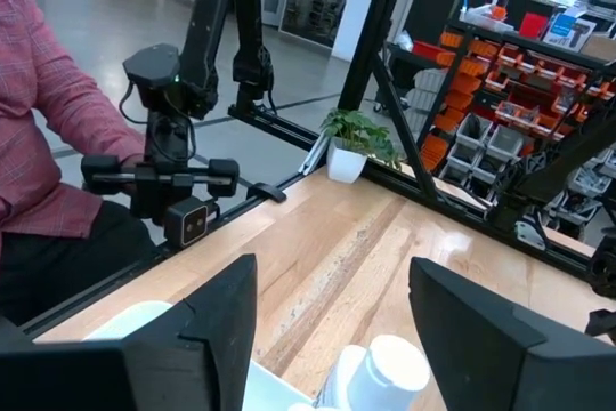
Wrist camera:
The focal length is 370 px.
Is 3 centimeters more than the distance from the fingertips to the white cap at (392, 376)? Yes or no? No.
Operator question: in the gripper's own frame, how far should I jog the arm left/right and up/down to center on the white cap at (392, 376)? 2.6 centimeters right and 5.7 centimeters down.
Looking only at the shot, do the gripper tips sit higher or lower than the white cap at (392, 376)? Higher.
